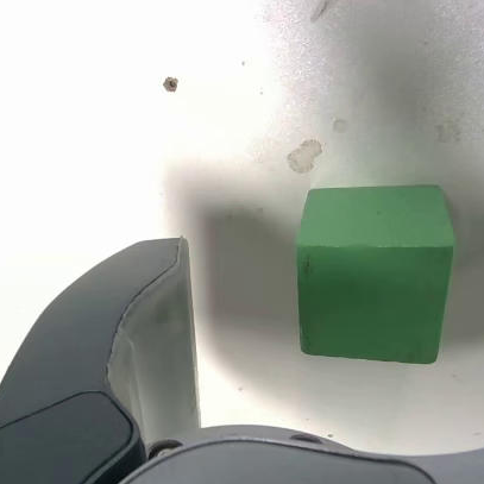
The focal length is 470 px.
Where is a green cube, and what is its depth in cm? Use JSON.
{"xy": [376, 271], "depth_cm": 12.5}
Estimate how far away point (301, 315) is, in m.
0.14
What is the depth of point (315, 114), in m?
0.14
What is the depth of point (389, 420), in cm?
20.6
